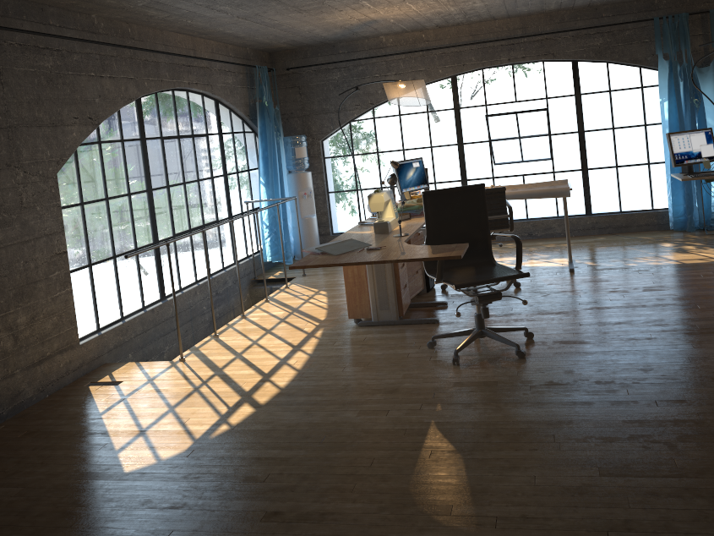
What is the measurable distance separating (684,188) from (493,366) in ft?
15.0

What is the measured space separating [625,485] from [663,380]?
1.15 m

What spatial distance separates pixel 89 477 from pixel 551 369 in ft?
8.04

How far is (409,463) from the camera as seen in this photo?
10.9 ft

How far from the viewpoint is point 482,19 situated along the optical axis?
799cm

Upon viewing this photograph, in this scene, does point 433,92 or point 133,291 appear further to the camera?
point 433,92

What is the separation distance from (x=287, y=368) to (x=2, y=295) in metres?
1.76

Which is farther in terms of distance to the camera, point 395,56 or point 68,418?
point 395,56

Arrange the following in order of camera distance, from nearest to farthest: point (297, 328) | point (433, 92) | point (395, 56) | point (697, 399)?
point (697, 399) < point (297, 328) < point (395, 56) < point (433, 92)

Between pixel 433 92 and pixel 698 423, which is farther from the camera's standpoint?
pixel 433 92

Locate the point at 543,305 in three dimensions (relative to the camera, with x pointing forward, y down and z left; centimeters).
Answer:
(564, 27, -139)

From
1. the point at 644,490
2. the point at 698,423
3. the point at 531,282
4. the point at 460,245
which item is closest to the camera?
the point at 644,490

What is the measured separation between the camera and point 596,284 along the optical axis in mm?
6099

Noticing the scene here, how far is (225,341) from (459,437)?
2.58 metres

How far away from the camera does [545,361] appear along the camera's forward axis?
4418mm

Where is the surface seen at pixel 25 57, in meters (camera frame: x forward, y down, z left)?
(4.65, -1.34, 2.13)

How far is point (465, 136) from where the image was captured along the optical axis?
22.2m

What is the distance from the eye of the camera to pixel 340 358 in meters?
4.91

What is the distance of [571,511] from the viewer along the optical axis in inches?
111

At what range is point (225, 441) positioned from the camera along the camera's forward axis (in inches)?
149

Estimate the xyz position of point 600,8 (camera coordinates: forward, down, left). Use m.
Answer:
(7.86, -2.82, -2.66)

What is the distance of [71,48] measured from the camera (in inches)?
201

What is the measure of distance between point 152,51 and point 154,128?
85.9ft
